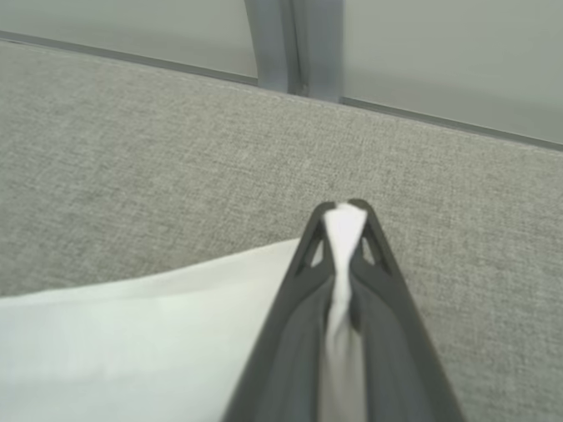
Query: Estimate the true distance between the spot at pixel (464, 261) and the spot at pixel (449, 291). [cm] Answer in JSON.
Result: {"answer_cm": 1.2}
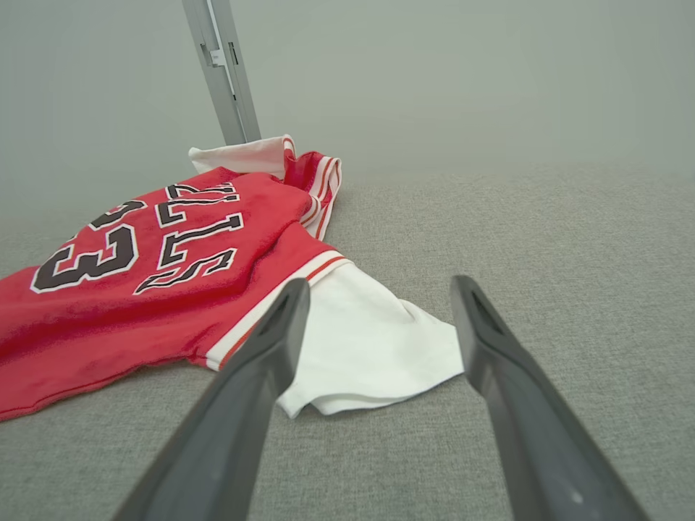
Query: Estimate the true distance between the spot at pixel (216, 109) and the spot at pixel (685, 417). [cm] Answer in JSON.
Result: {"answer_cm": 77.3}
